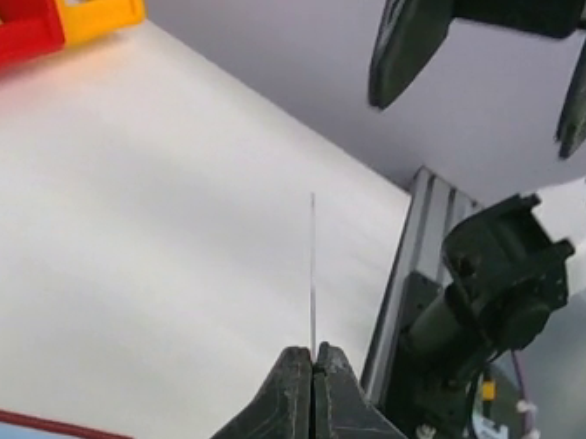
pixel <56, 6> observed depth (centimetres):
56.2
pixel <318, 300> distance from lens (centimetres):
54.4
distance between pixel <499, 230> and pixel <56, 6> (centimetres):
38.8
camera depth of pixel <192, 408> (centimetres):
40.9
